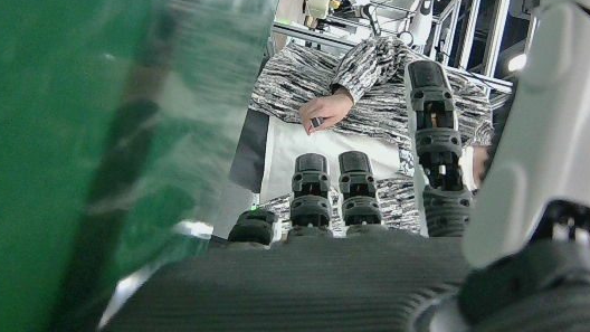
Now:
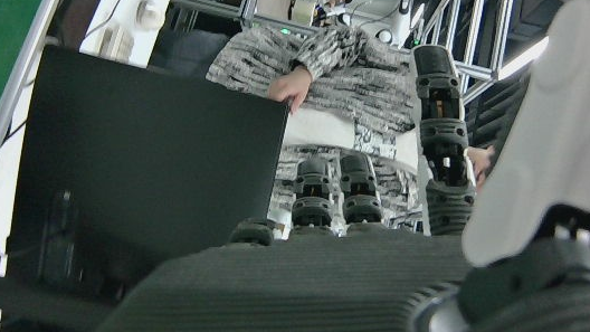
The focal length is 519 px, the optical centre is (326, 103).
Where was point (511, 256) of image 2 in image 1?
on the gripper
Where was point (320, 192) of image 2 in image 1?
on the gripper
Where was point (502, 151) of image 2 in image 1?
on the gripper
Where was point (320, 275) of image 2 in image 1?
on the gripper
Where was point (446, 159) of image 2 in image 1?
moved
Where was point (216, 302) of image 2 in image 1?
on the gripper
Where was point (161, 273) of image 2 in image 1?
on the gripper
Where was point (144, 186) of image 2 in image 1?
out of view
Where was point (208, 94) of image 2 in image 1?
hidden
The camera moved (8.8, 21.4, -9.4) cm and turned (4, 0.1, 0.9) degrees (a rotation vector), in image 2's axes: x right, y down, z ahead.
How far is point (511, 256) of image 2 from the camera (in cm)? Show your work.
Same point in image 1: it moves with the camera, so can't triangulate
Depth ≈ 7.2 cm
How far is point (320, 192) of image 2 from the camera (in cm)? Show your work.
Same point in image 1: it moves with the camera, so can't triangulate
Depth ≈ 24.1 cm
